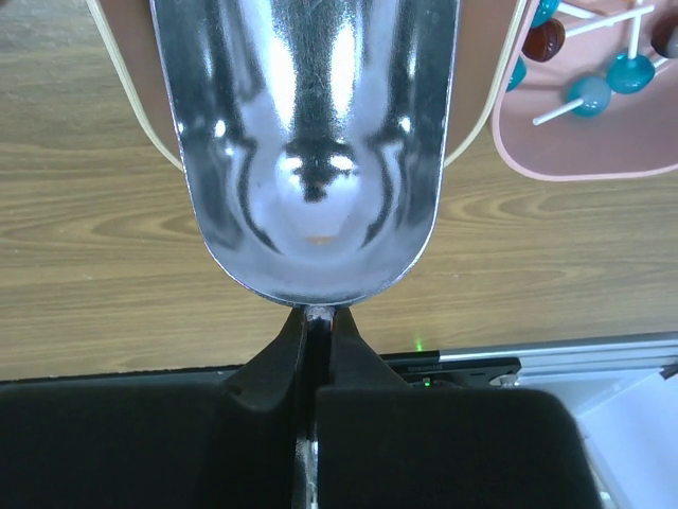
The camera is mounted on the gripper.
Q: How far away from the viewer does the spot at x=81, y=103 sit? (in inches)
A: 6.2in
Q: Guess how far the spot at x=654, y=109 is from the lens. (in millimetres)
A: 158mm
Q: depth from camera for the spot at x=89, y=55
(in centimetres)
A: 14.3cm
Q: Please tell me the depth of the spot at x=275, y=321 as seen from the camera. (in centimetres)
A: 30.9cm
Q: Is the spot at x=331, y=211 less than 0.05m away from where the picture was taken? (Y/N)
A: N
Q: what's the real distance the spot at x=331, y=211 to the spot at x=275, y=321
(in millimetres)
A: 222mm
